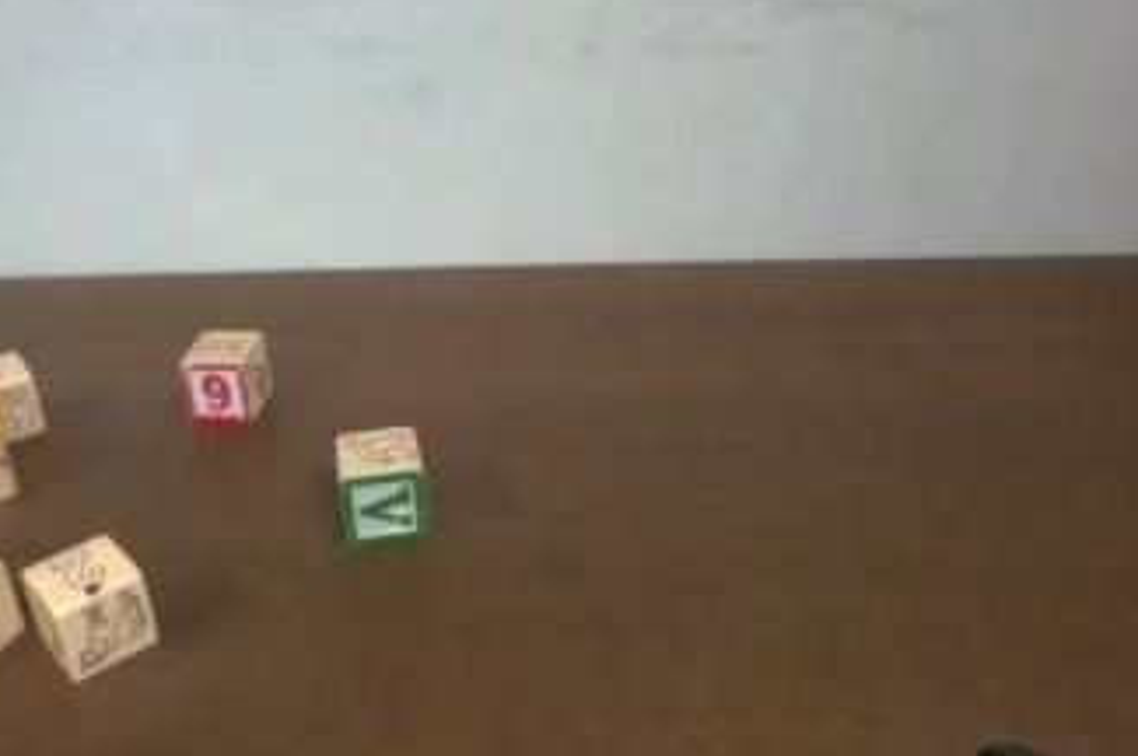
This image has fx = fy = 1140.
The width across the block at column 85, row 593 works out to 1.3 in.
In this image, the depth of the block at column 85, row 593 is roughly 13.9 in.
